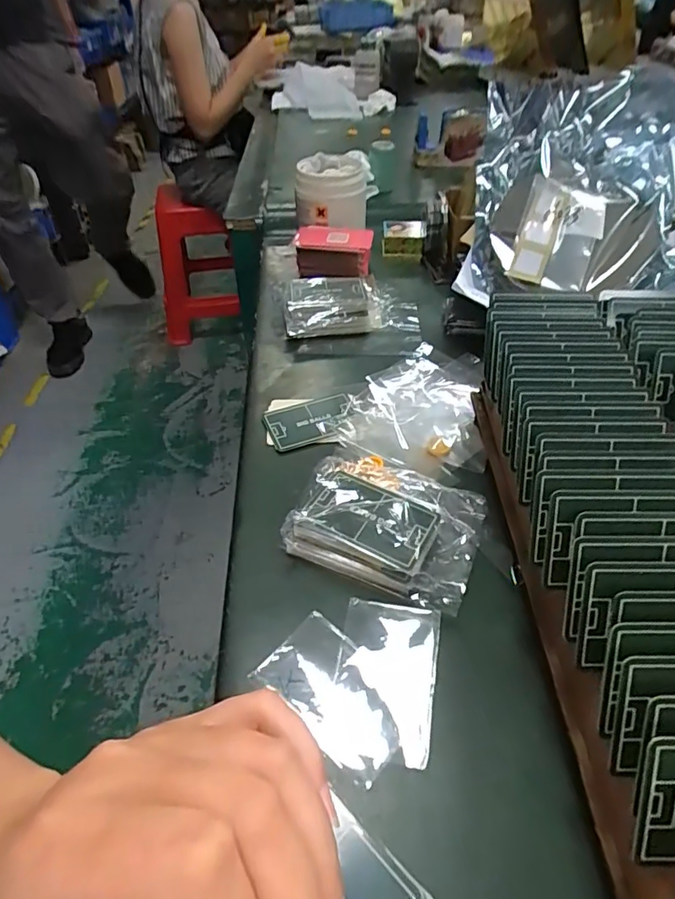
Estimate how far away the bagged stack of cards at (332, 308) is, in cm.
57.6
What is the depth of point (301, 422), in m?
0.459
